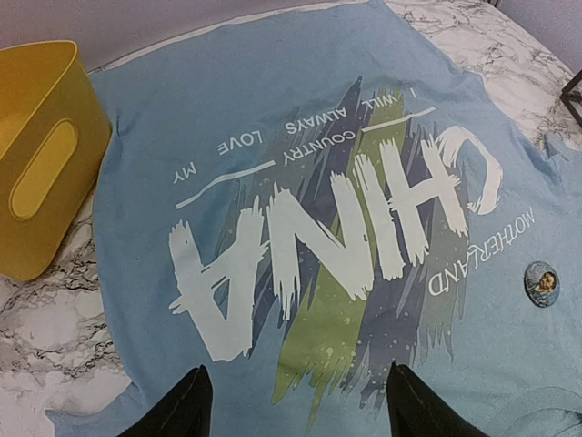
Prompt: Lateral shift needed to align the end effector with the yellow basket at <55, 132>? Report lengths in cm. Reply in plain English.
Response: 18 centimeters to the left.

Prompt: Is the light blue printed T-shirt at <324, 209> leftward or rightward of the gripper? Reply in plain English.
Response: Right.

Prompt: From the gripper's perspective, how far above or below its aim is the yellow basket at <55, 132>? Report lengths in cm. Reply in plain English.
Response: That's 8 centimeters up, gripper frame.

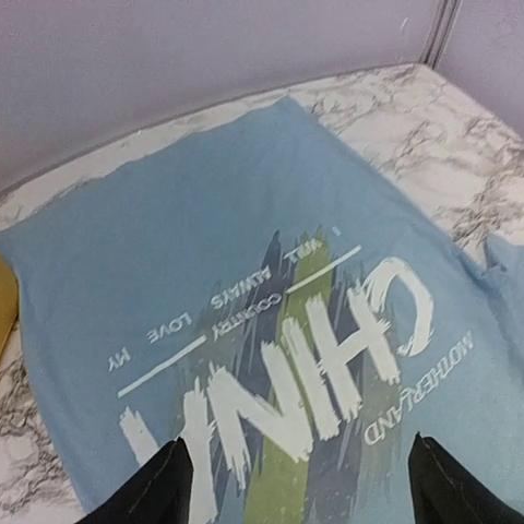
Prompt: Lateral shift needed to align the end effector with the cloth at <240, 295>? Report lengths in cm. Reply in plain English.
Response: 6 centimeters to the left.

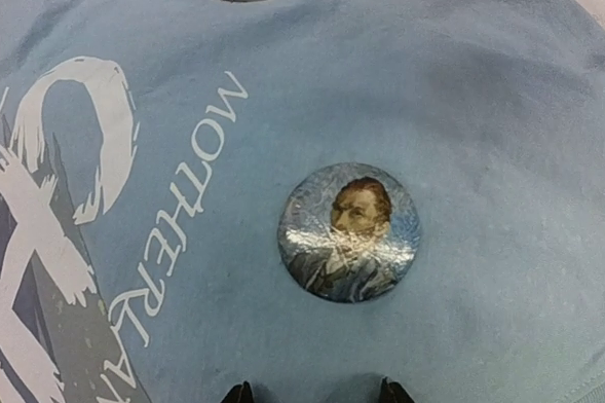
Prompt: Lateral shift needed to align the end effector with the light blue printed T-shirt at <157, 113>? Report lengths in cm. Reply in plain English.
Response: 6 centimeters to the left.

